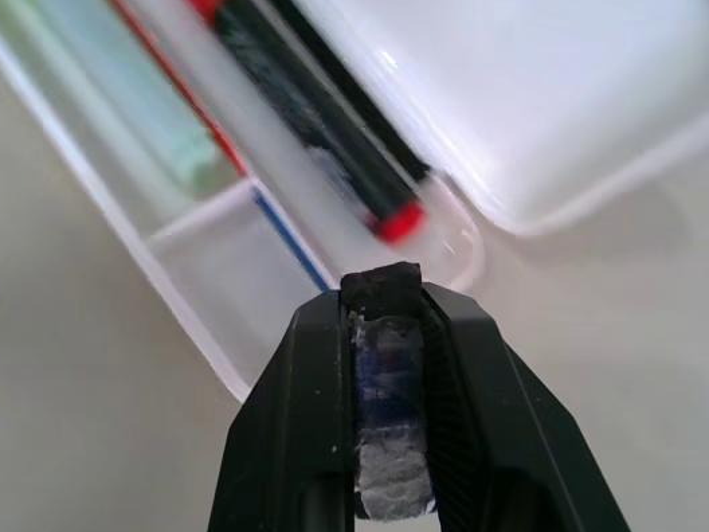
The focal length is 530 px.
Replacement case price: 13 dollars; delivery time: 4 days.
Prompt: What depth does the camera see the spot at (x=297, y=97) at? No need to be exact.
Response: 154 mm

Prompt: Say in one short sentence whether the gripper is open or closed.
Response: The gripper is closed around a small object.

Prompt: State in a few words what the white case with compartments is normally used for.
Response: Holding pens and small stationery

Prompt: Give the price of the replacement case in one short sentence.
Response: The replacement case costs 13 dollars.

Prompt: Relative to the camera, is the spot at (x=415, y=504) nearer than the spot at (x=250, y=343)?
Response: yes

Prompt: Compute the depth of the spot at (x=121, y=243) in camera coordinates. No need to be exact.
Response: 146 mm

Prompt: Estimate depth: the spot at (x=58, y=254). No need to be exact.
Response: 141 mm

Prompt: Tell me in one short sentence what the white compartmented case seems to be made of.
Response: It seems to be made of hard plastic.

